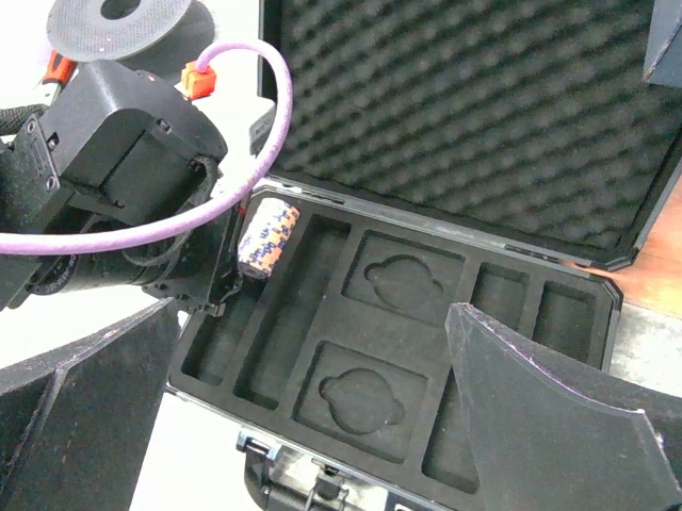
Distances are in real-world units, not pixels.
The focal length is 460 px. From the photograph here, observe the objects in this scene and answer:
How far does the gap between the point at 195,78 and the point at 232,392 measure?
9.34 inches

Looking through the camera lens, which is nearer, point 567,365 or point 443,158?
point 567,365

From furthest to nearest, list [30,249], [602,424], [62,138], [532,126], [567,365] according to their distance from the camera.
[532,126] > [62,138] > [30,249] > [567,365] > [602,424]

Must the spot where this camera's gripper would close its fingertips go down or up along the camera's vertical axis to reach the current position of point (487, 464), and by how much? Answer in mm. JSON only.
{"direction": "down", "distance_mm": 33}

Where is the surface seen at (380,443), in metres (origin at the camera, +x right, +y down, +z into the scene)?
(0.030, 0.142, 0.349)

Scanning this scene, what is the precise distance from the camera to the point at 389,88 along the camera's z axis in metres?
0.384

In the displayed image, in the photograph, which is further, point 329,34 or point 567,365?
point 329,34

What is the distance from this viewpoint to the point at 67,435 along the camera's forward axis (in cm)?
8.6

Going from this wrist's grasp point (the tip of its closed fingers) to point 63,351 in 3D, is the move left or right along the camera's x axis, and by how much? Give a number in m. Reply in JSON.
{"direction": "left", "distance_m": 0.050}

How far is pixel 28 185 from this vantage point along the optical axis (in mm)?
196

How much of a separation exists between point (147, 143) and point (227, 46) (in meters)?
0.103

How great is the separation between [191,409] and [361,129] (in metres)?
0.298

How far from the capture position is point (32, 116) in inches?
8.06

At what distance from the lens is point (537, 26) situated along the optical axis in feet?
1.068

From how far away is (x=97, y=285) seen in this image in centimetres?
24.2

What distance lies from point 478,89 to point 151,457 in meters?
0.419

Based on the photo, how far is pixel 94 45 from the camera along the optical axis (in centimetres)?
54.8

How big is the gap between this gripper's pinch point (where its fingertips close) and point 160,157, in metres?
0.107

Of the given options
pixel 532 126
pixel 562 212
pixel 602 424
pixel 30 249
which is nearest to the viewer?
pixel 602 424

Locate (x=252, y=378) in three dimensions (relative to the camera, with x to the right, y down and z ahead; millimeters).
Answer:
(-75, 104, 388)

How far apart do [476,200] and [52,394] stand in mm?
369

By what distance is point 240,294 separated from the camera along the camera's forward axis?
42.5cm

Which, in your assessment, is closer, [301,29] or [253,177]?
[253,177]

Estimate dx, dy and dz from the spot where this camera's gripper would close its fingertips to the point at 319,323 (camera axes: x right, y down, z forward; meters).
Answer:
(-0.008, 0.038, 0.235)

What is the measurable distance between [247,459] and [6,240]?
0.880ft

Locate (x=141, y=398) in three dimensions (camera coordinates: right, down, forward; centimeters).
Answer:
(-5.2, 3.8, 11.9)

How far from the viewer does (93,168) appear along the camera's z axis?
0.192 m
